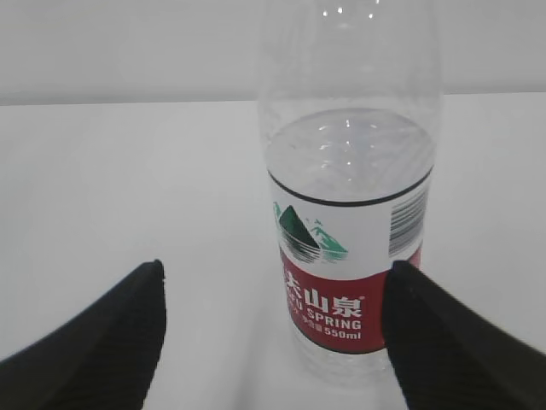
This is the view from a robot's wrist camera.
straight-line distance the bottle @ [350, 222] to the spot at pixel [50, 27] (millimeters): 479
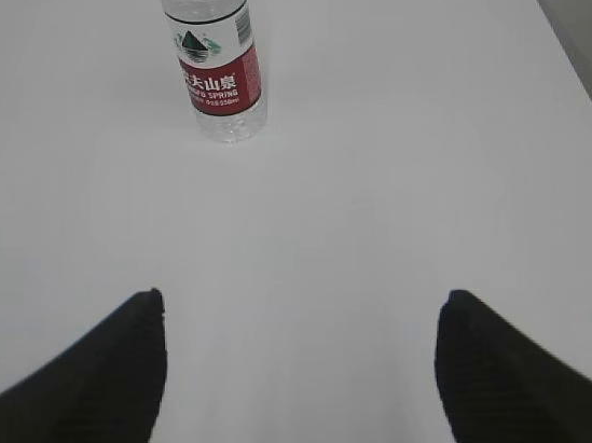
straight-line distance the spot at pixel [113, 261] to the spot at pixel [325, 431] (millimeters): 197
